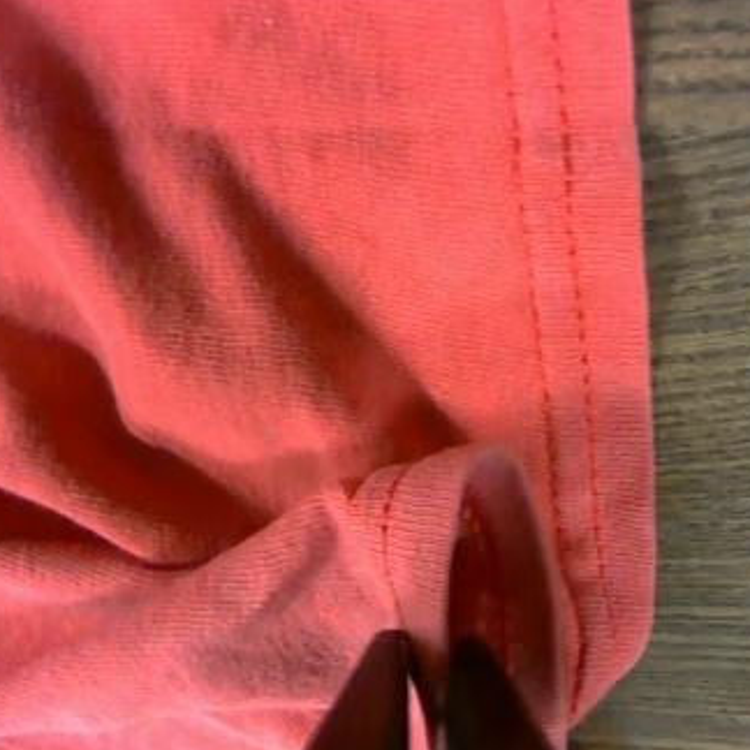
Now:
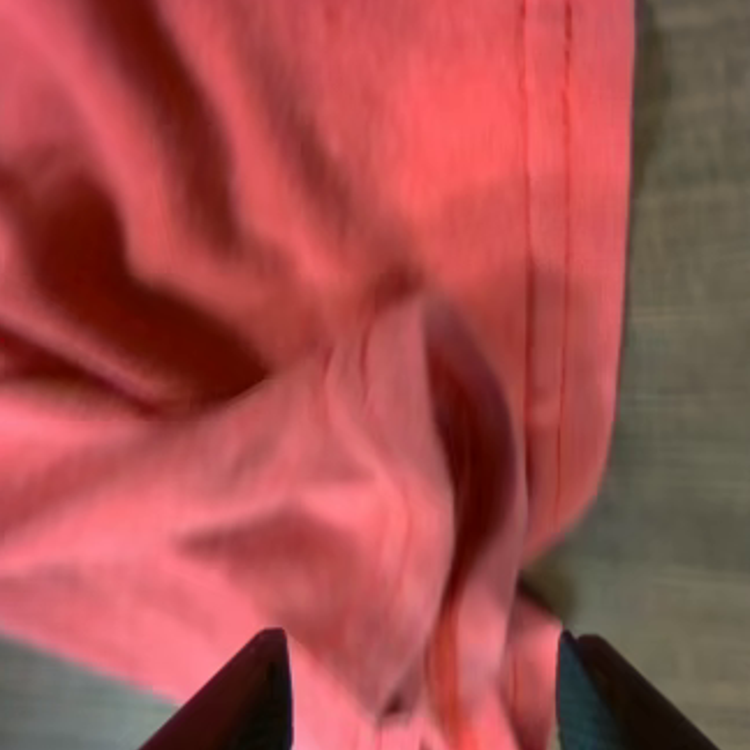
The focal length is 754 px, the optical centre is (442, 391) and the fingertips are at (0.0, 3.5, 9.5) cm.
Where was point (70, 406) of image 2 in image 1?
[61, 564]
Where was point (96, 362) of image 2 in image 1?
[86, 519]
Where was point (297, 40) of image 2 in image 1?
[282, 181]
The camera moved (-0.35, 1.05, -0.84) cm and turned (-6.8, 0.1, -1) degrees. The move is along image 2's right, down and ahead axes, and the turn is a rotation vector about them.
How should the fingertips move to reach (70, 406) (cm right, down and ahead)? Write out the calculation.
Match in image 1: (61, 564)
Lens distortion: small
With the camera's turn undone = (61, 564) rotated by (6.8, -0.1, 1) degrees = (65, 465)
Parallax in y = 465 - 406 = 59 px
Pixels from centre = 465 - 391 = 74 px
Depth = (focal length · move down - pixels from centre · move ahead) / parallax = (754 · 1.05 - 74 · (-0.84)) / 59 = (791.7 - (-62.16)) / 59 = 853.86 / 59 = 14.5 cm
Right of the camera = (x - centre x) · depth / focal length = (70 - 442) · 14.5 / 754 = -7.2 cm
Down from the camera = (y - centre y) · depth / focal length = (406 - 391) · 14.5 / 754 = 0.3 cm
From the fingertips = (right, down, depth) - fingertips = (-7.2, 0.3, 14.5) - (0.0, 3.5, 9.5) = (-7.2, -3.2, 5.0) cm
Between the fingers? no
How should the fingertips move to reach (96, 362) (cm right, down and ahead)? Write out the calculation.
Match in image 1: (86, 519)
Lens distortion: small
With the camera's turn undone = (86, 519) rotated by (6.8, -0.1, 1) degrees = (87, 422)
Parallax in y = 422 - 362 = 60 px
Pixels from centre = 422 - 391 = 31 px
Depth = (focal length · move down - pixels from centre · move ahead) / parallax = (754 · 1.05 - 31 · (-0.84)) / 60 = (791.7 - (-26.04)) / 60 = 817.74 / 60 = 13.6 cm
Right of the camera = (x - centre x) · depth / focal length = (96 - 442) · 13.6 / 754 = -6.2 cm
Down from the camera = (y - centre y) · depth / focal length = (362 - 391) · 13.6 / 754 = -0.5 cm
From the fingertips = (right, down, depth) - fingertips = (-6.2, -0.5, 13.6) - (0.0, 3.5, 9.5) = (-6.2, -4.0, 4.1) cm
Between the fingers? no
